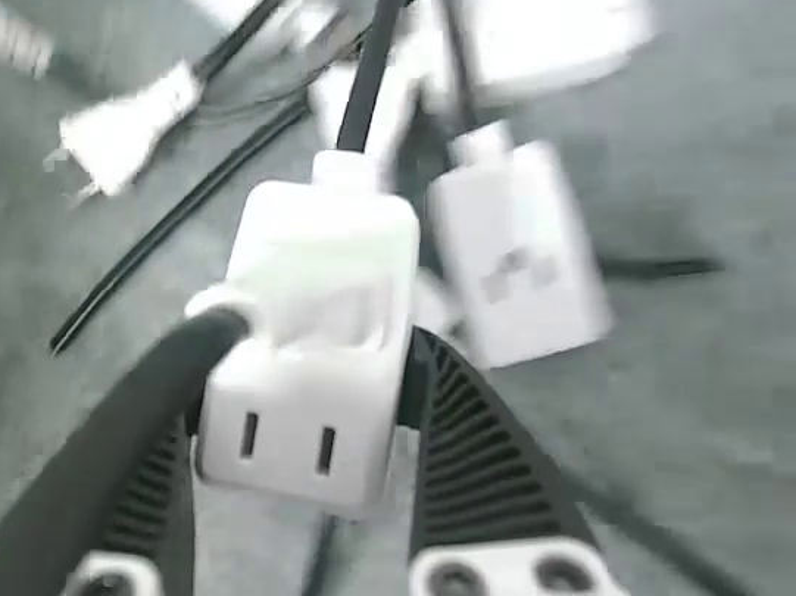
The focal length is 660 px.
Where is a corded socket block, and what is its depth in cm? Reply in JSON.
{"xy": [300, 401], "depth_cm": 10.1}
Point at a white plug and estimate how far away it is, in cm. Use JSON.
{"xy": [111, 139], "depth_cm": 19.0}
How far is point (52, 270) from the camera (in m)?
0.203
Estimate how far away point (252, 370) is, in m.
0.102
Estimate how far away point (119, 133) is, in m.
0.190
